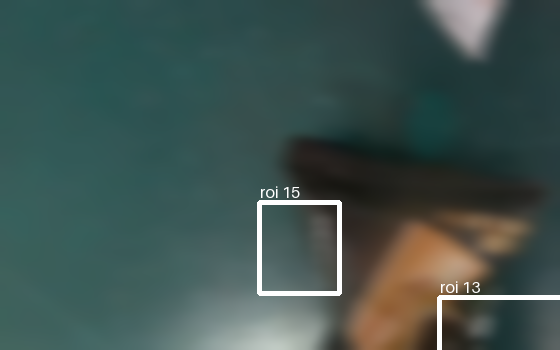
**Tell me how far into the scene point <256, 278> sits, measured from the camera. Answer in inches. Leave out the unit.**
5.0

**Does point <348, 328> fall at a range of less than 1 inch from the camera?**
no

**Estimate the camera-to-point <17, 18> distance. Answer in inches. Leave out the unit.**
5.3

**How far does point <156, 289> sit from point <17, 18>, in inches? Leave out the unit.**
3.0

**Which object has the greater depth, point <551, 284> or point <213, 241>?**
point <213, 241>

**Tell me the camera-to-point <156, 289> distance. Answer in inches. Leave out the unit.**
5.3

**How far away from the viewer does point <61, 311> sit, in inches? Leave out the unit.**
5.6

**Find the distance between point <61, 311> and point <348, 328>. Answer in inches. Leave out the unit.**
3.6

